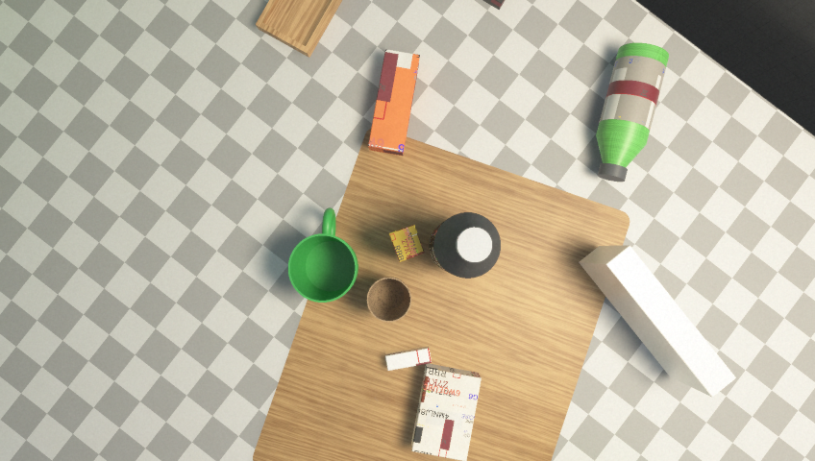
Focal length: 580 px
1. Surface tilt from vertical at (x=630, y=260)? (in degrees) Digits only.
90
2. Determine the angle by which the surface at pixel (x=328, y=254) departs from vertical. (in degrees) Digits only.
90
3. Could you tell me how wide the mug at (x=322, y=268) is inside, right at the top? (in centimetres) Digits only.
6.8
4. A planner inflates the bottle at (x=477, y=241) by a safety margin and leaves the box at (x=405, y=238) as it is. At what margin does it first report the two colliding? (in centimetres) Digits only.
0.9
